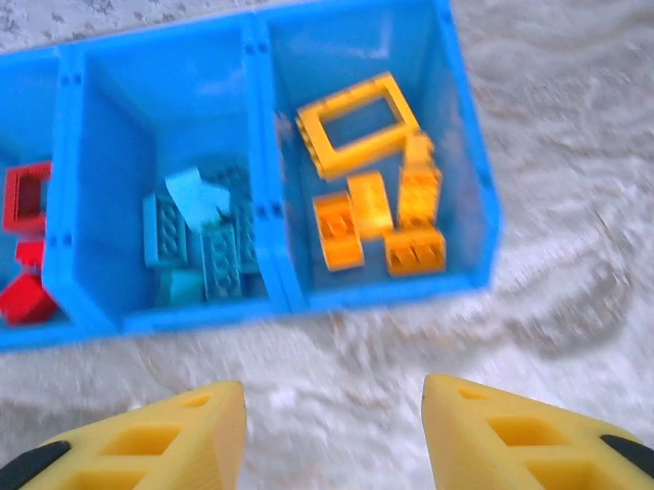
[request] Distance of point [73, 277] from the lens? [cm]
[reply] 27.6
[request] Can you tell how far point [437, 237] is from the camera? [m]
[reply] 0.332
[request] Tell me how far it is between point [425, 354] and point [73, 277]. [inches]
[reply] 11.1
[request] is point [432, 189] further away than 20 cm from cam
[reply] yes
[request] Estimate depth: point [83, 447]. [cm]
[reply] 6.3
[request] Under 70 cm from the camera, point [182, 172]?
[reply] yes
